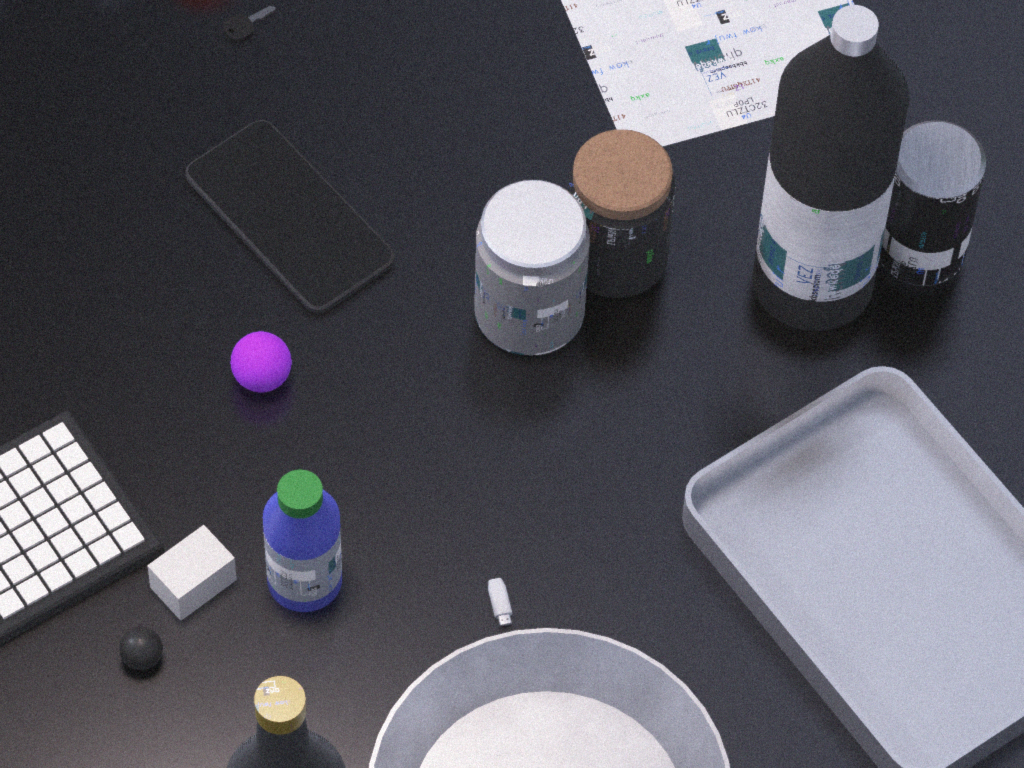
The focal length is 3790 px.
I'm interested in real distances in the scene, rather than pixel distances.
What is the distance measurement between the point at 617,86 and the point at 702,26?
0.086 meters

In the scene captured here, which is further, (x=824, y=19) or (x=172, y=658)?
(x=824, y=19)

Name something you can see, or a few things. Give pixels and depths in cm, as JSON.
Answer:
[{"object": "bottle", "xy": [302, 543], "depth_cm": 252.0}, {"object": "jar", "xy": [531, 267], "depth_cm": 260.8}]

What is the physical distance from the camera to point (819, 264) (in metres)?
2.648

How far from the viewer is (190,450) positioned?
2.662 m

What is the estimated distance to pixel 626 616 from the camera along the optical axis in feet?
8.535

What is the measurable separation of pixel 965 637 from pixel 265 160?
624 mm

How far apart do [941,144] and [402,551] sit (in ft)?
1.554

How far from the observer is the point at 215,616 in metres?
2.595

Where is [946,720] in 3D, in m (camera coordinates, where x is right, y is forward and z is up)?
(0.294, 2.563, -0.227)

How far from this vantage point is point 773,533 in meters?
2.634

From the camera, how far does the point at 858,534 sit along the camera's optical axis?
8.645 ft

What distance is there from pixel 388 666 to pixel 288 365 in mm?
235

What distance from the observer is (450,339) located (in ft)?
8.902

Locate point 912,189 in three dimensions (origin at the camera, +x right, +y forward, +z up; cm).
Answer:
(27.9, 264.6, 13.6)

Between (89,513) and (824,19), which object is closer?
(89,513)

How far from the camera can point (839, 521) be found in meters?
2.640
